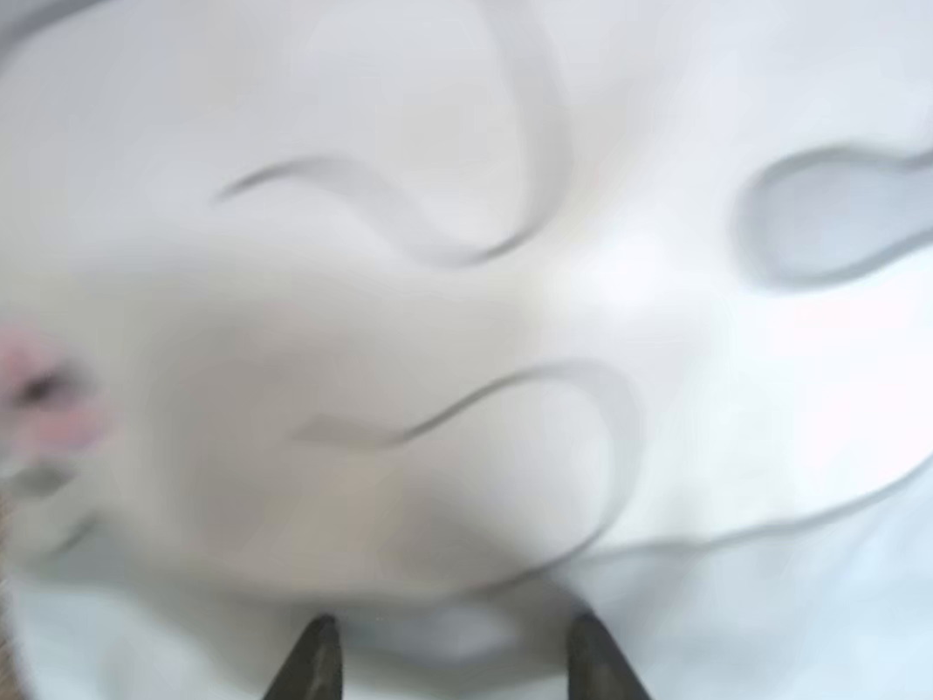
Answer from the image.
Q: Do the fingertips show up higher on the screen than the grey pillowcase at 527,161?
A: no
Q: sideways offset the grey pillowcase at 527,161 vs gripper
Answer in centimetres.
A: 1.0 centimetres right
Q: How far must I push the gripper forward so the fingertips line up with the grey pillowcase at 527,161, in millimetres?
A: 22 millimetres
